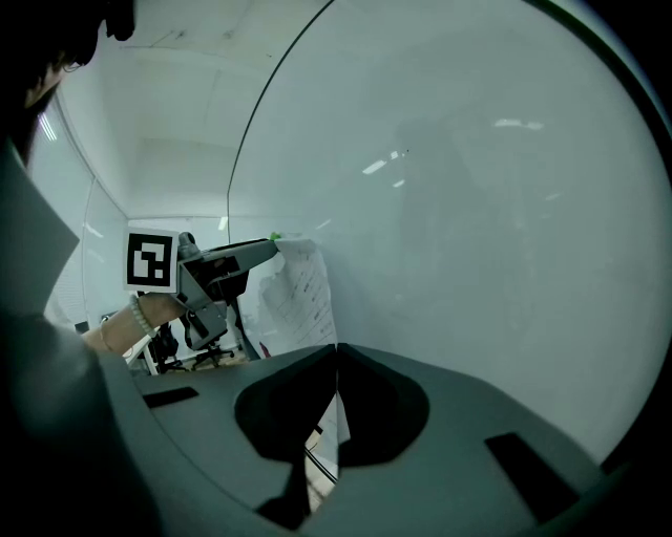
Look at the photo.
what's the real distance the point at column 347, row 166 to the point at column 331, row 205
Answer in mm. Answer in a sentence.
The direct distance between the point at column 347, row 166 and the point at column 331, row 205 works out to 35 mm.

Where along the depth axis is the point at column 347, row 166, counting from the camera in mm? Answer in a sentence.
The point at column 347, row 166 is at a depth of 114 mm.

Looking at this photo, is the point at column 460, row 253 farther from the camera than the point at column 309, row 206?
No.

